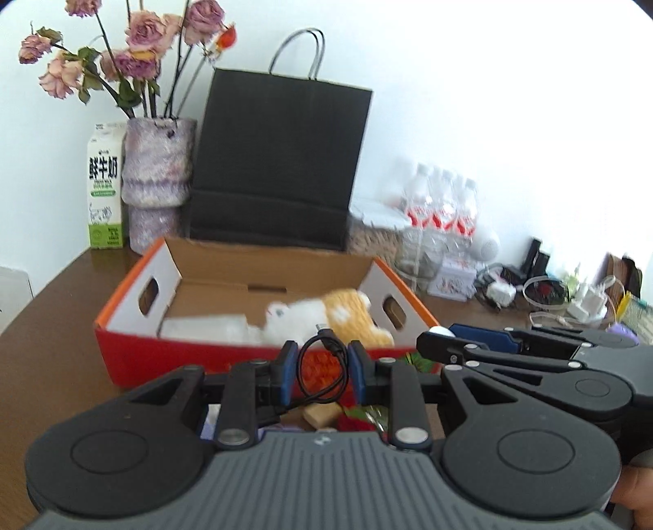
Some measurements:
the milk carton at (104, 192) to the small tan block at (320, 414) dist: 19.8 in
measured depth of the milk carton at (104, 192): 16.8 in
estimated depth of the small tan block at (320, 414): 10.0 in
